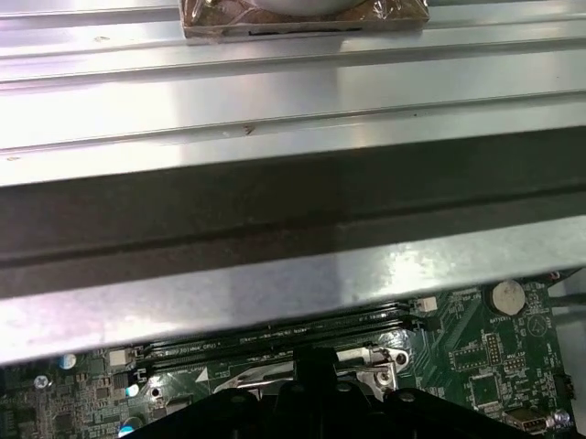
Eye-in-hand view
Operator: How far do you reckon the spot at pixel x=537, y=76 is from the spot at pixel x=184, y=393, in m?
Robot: 0.311 m
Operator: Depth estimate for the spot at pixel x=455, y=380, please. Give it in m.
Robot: 0.198 m
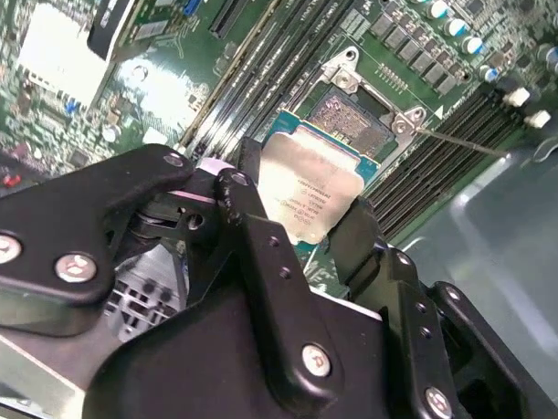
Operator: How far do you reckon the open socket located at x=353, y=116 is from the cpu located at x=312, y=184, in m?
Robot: 0.095 m
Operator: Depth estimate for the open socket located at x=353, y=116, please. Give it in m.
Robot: 0.222 m
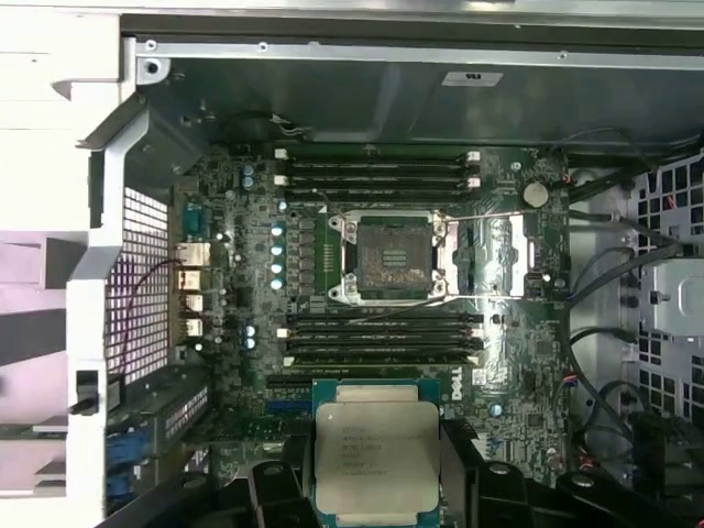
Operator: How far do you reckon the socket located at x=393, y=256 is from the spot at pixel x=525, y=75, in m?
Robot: 0.160 m
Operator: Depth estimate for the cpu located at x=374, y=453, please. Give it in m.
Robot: 0.145 m
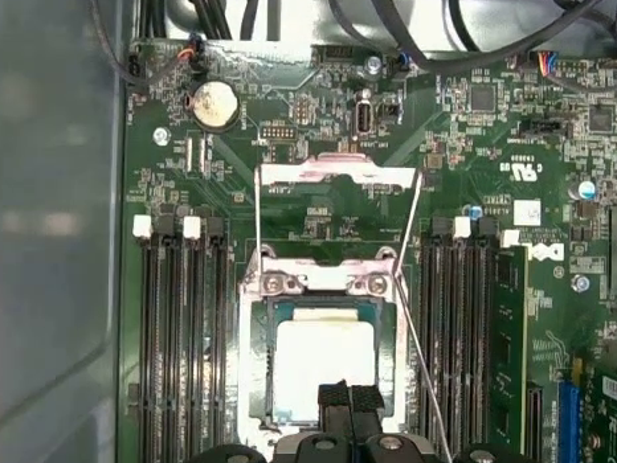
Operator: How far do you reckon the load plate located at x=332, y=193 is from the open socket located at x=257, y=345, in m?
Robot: 0.077 m
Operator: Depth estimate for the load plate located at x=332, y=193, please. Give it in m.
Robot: 0.240 m
